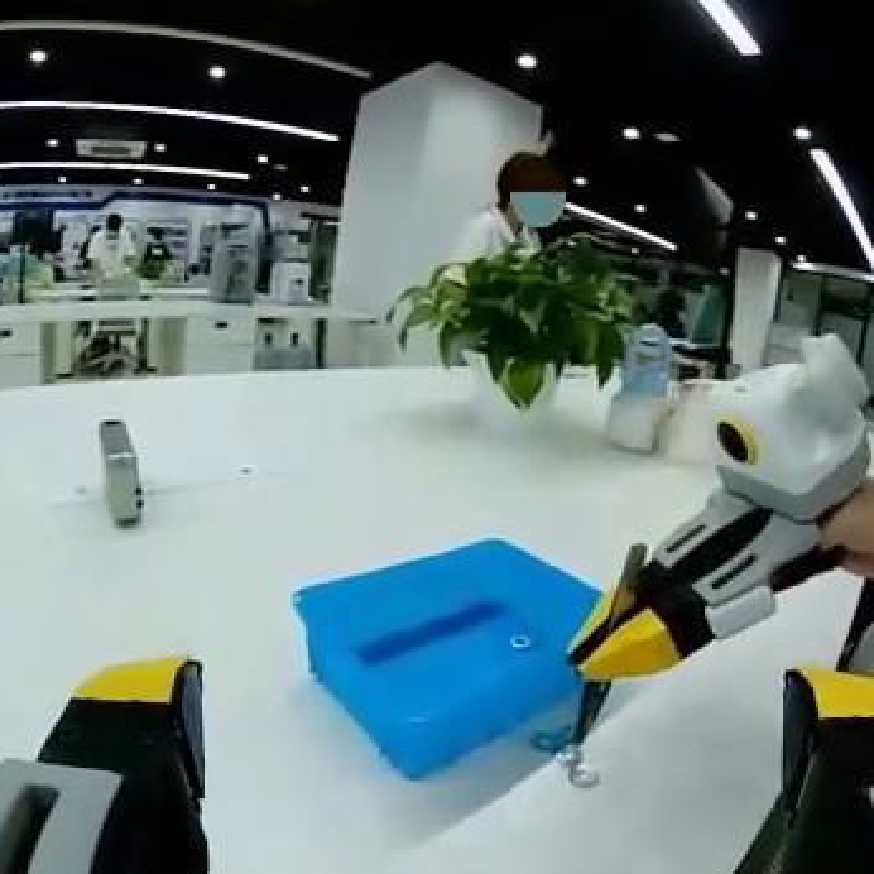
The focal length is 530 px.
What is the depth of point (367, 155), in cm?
335.5
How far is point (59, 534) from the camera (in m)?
0.34
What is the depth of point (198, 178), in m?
4.75
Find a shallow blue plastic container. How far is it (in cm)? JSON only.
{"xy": [438, 652], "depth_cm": 32.0}
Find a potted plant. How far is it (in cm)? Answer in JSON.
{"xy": [529, 314], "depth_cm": 73.9}
